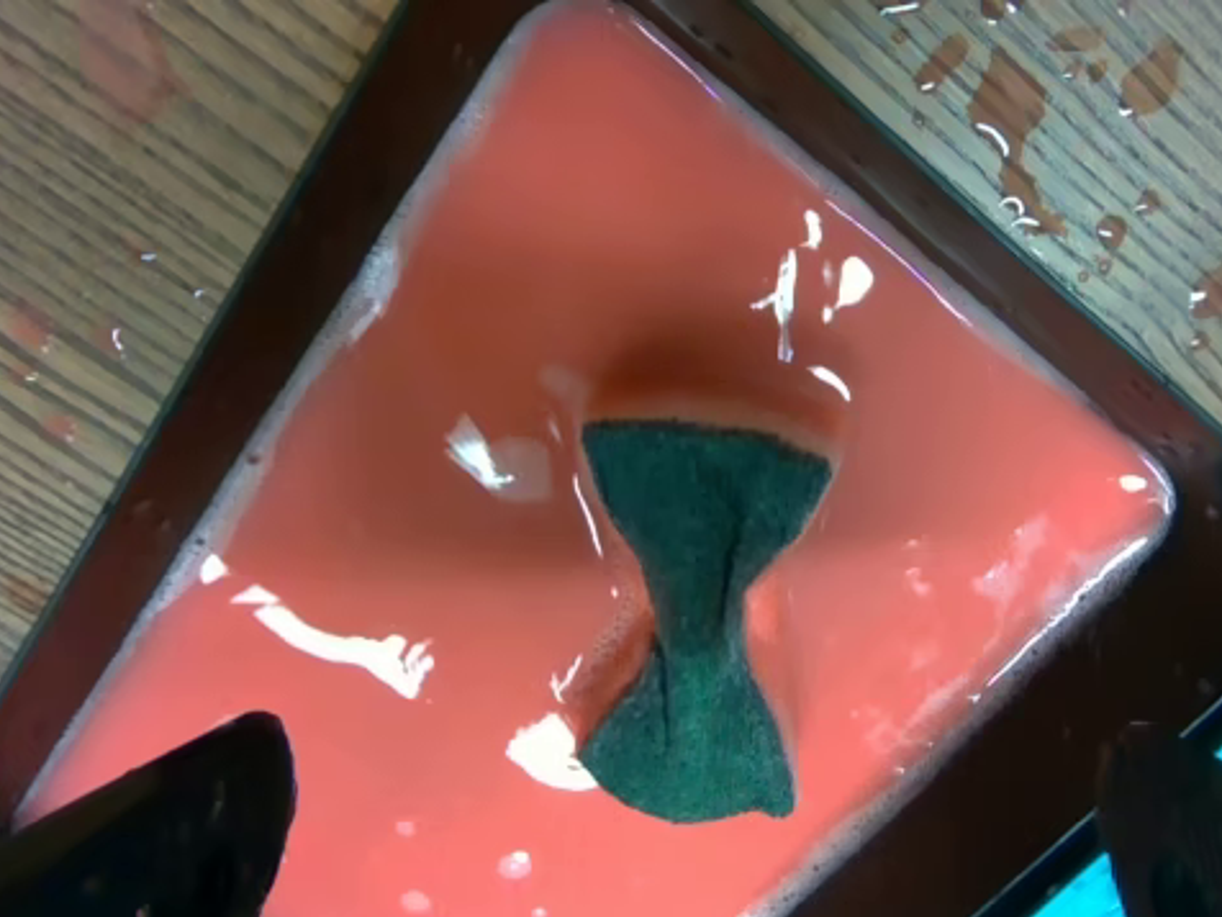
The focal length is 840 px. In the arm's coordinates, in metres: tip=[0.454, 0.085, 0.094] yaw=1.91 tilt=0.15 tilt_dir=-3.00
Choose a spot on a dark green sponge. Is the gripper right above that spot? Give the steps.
Dark green sponge: at (709, 489)
Where the gripper would land: (684, 534)
Offset right in the image ≈ 0.005 m
Offset up in the image ≈ 0.009 m
Image right, in the arm's axes = (cos(yaw), sin(yaw)) = (cos(1.91), sin(1.91)) = (-0.333, 0.943)
Image up, in the arm's axes = (-sin(yaw), cos(yaw)) = (-0.943, -0.333)
Move = offset right × image right + offset up × image up = 0.005 × (-0.333, 0.943) + 0.009 × (-0.943, -0.333) = (-0.010, 0.002) m
Goal = tip + move = (0.454, 0.085) + (-0.010, 0.002) = (0.444, 0.087) m
Length of the move = √((-0.010)² + 0.002²) = 0.010 m
Lined up (within 0.02 m)? 0.010 < 0.02, so yes
